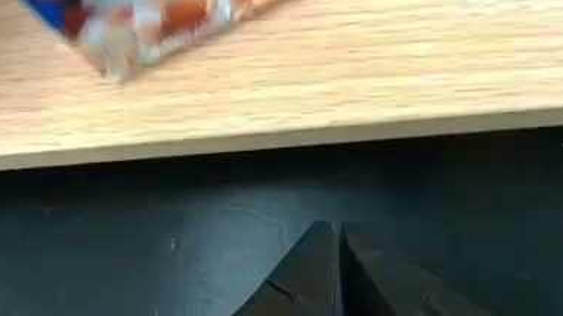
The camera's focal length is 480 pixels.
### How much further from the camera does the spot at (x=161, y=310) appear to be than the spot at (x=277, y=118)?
2.9 centimetres

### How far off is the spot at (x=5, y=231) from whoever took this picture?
16.8 centimetres

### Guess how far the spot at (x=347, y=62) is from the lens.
12.1 centimetres

